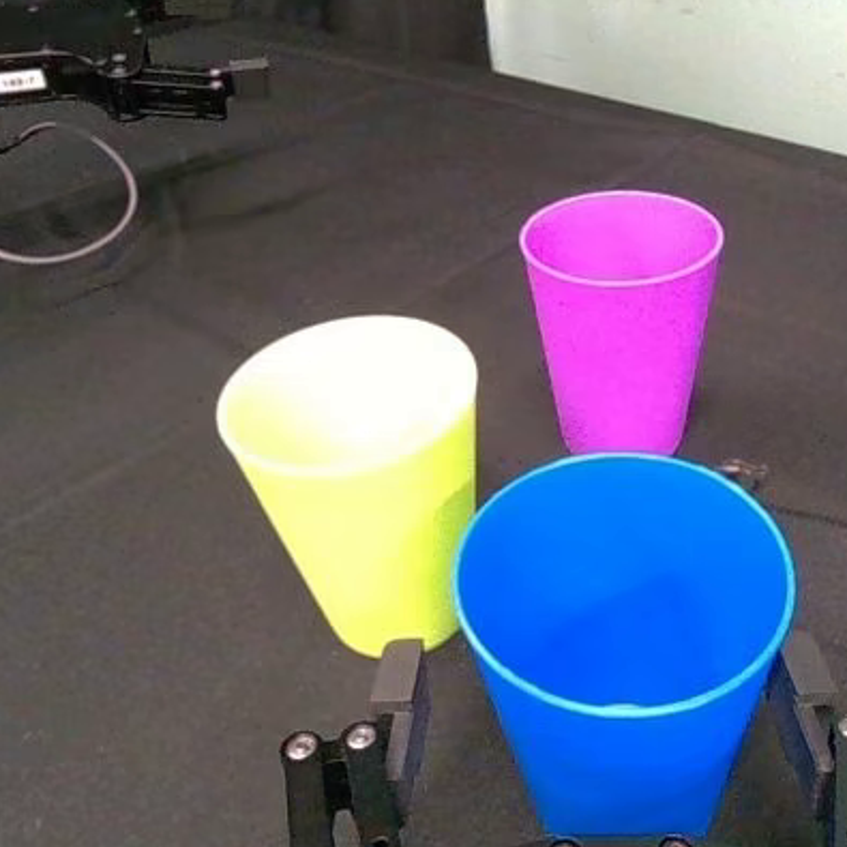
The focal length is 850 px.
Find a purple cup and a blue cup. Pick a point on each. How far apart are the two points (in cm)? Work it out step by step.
Purple cup: at (625, 258), depth ~ 30.2 cm
Blue cup: at (625, 580), depth ~ 19.8 cm
Difference across the image ~ 9.3 cm
Depth difference = 30.2 - 19.8 = 10.4 cm
Distance = sqrt(difference across the image**2 + depth difference**2) = sqrt(9.3**2 + 10.4**2) = 14.0 cm
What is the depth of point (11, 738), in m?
0.23
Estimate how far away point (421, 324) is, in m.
0.23
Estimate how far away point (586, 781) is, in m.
0.15
